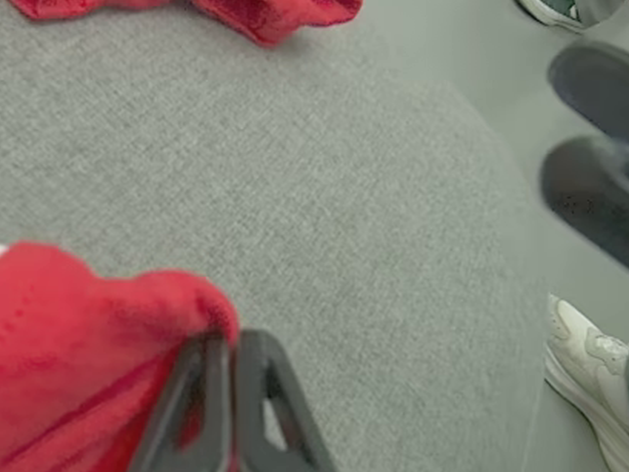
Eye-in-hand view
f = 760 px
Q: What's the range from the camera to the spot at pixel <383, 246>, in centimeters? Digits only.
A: 24
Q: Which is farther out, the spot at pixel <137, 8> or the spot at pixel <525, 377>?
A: spot at pixel <525, 377>
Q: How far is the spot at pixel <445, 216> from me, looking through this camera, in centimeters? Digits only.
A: 28
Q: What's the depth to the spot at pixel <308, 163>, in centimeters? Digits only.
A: 23
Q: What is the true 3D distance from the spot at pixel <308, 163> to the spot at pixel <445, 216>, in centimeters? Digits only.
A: 7
